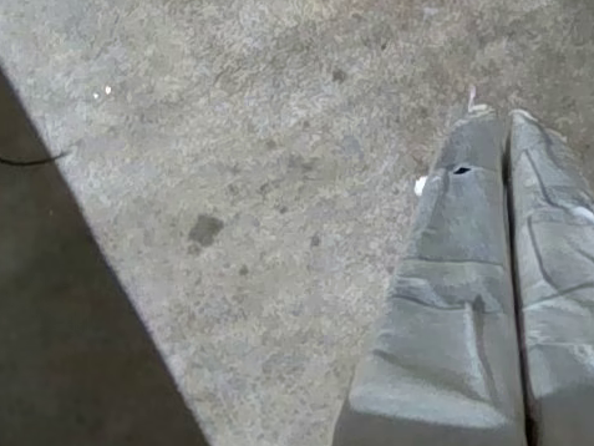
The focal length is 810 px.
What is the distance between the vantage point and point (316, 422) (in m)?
0.58

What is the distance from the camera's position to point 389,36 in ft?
1.74

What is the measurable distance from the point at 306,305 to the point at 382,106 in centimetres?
14.7

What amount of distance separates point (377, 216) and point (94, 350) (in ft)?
0.72

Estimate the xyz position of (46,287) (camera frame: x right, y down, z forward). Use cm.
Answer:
(-17.0, 4.4, 59.4)

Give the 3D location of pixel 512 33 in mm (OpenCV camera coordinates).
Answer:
(142, -126, 515)

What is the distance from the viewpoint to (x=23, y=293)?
1.962 feet

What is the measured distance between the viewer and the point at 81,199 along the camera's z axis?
22.86 inches

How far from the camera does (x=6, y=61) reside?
0.57 meters

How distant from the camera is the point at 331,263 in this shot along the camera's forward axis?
1.833 ft

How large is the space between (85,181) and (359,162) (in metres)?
0.19

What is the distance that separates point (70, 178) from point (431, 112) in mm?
250

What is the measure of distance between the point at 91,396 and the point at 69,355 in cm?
3.3

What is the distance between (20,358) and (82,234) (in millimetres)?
100

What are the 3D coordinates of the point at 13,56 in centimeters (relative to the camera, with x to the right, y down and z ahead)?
(-18.9, -11.3, 57.4)

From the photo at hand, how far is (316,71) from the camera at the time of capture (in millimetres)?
541

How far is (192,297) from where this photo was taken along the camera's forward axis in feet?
1.90

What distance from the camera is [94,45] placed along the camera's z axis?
1.848ft
